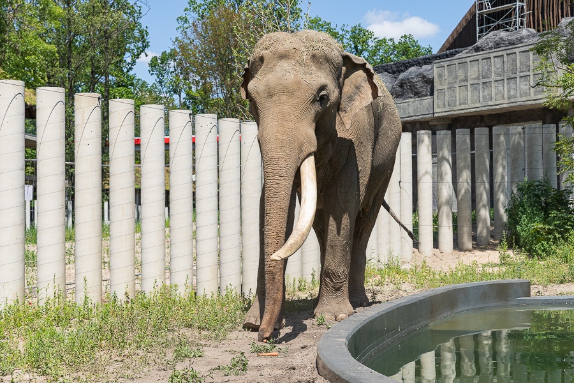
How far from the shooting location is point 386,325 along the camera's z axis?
499 cm

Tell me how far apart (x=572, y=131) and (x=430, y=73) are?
13.0 feet

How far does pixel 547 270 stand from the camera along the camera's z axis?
9320mm

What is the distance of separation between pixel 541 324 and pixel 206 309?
2.99m

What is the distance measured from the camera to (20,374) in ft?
12.6

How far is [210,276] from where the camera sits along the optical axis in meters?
7.18

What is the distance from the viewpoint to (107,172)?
25.4m

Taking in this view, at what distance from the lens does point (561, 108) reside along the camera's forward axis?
12.8m

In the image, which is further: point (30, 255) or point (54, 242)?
point (30, 255)

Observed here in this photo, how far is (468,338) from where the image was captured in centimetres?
515

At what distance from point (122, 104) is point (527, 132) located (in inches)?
353

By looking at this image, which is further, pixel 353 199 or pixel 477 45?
pixel 477 45

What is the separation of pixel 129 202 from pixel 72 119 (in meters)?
19.0

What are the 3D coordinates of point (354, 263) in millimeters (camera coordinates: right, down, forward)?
(684, 729, 6562)

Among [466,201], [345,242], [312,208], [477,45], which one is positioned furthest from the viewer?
[477,45]

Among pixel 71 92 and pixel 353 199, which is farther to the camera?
pixel 71 92

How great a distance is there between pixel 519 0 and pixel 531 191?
1578cm

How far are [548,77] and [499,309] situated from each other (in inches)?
266

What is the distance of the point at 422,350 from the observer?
15.8 feet

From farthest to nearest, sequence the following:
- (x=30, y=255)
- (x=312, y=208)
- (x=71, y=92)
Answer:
(x=71, y=92), (x=30, y=255), (x=312, y=208)

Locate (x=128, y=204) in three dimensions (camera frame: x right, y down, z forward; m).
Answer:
(-1.57, 0.13, 6.45)

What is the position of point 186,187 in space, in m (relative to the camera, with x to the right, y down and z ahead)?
(-1.08, -0.04, 7.02)

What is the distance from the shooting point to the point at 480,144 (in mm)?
12766
